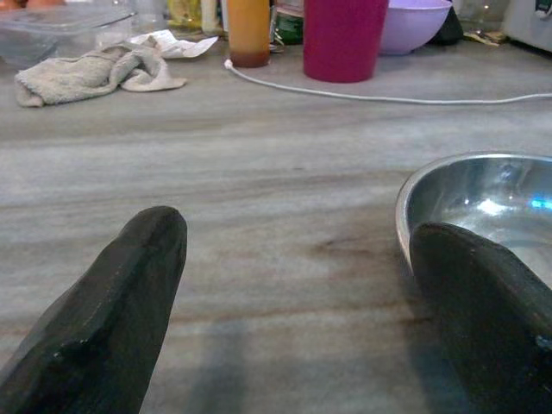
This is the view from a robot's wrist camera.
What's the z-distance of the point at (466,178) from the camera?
Close to 0.183m.
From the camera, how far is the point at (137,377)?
It's about 0.069m away.
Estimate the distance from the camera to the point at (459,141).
Its depth is about 0.275m.
